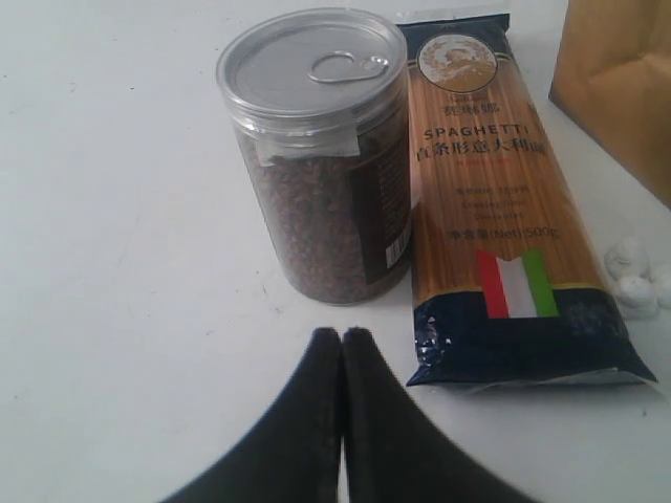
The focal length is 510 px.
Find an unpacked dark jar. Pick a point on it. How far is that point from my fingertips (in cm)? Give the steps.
Where the fingertips would meet: pixel (341, 365), depth ≈ 12.0 cm
Unpacked dark jar: pixel (312, 81), depth ≈ 19.2 cm
Forward = object depth - fingertip depth = 19.2 - 12.0 = 7.2 cm
Right of the fingertips ≈ -1.0 cm
Down from the fingertips ≈ -8.6 cm
Distance = √(forward² + right² + down²) = √(7.2² + (-1.0)² + (-8.6)²) = 11.3 cm
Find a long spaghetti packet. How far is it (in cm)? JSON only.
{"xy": [516, 306], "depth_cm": 22.3}
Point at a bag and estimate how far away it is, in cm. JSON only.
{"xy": [611, 84], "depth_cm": 28.4}
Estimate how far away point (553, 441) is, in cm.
20.9
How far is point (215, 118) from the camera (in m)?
0.389
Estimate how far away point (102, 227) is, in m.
0.324
